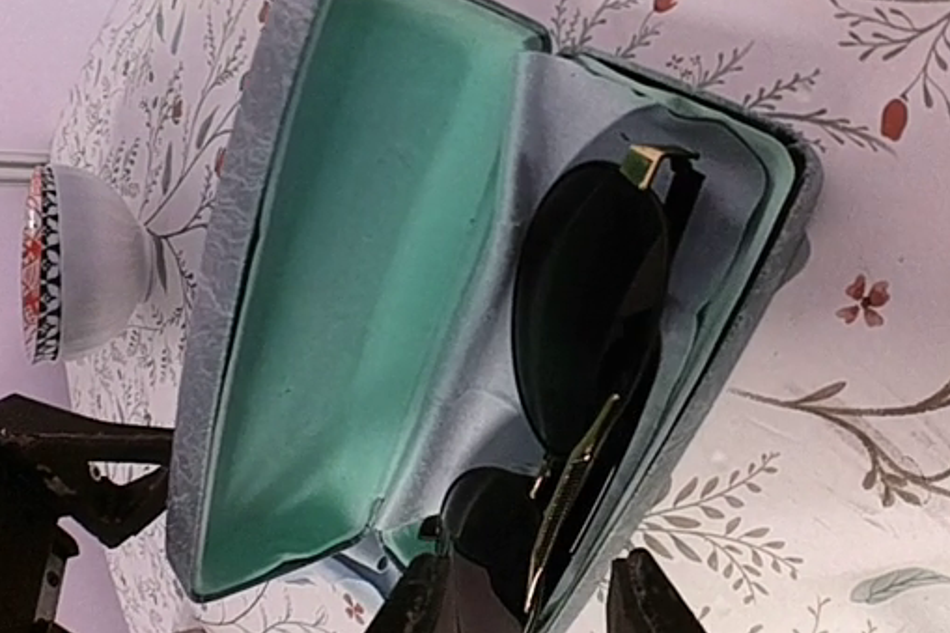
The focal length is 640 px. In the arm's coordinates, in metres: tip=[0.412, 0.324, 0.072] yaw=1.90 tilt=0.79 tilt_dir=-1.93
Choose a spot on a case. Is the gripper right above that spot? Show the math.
Case: pixel (305, 452)
Where the gripper would land: (680, 481)
Error right in the picture ≈ -0.077 m
Error up in the picture ≈ 0.005 m
Picture right, in the arm's axes = (cos(yaw), sin(yaw)) = (cos(1.90), sin(1.90)) = (-0.323, 0.946)
Picture up, in the arm's axes = (-sin(yaw), cos(yaw)) = (-0.946, -0.323)
Move = error right * picture right + error up * picture up = -0.077 * (-0.323, 0.946) + 0.005 * (-0.946, -0.323) = (0.020, -0.074) m
Goal = tip + move = (0.412, 0.324) + (0.020, -0.074) = (0.432, 0.250) m
Length of the move = sqrt(0.020^2 + (-0.074)^2) = 0.077 m
Lined up (within 0.02 m)? 0.077 >= 0.02, so no
